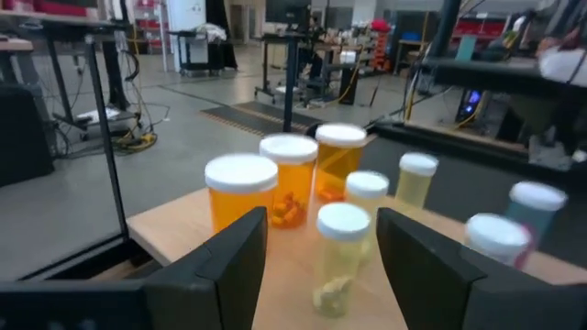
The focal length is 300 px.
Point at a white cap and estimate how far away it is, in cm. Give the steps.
Location: (241, 173)
Edges: (204, 173), (277, 173)
Span in pixels = 277 − 204 = 73 px
True span ≈ 4.4 cm
Distance = focal length × true span ÷ span in pixels = 300 × 4.4 ÷ 73 = 18.1 cm
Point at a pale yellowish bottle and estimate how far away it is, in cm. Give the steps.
Location: (418, 164)
Edges: (405, 201), (422, 153)
Span in pixels = √((422 − 405)² + (201 − 153)²) = 51 px
True span ≈ 4.1 cm
Distance = focal length × true span ÷ span in pixels = 300 × 4.1 ÷ 51 = 24.1 cm
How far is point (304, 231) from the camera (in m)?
0.25
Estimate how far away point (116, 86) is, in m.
2.68
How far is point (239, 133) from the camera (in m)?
2.78
